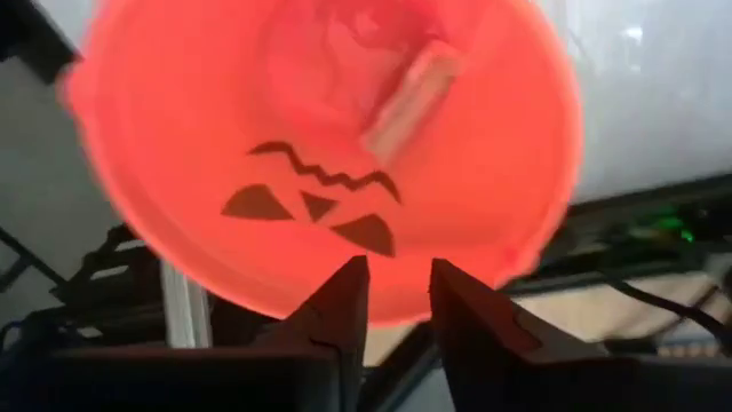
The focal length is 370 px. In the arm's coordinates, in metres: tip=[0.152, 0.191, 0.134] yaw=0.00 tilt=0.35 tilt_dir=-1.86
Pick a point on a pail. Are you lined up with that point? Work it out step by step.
Pail: at (320, 149)
Spot straight below the gripper: (408, 108)
Error right in the picture ≈ -0.049 m
Error up in the picture ≈ -0.028 m
Picture right, in the arm's axes = (cos(yaw), sin(yaw)) = (cos(0.00), sin(0.00)) = (1.000, 0.000)
Picture up, in the arm's axes = (-sin(yaw), cos(yaw)) = (0.000, 1.000)
Move = error right × picture right + error up × picture up = -0.049 × (1.000, 0.000) + (-0.028) × (0.000, 1.000) = (-0.049, -0.028) m
New position = tip + move = (0.152, 0.191) + (-0.049, -0.028) = (0.103, 0.163) m
Length of the move = √((-0.049)² + (-0.028)²) = 0.056 m
Lined up (within 0.02 m)? 0.056 ≥ 0.02, so no
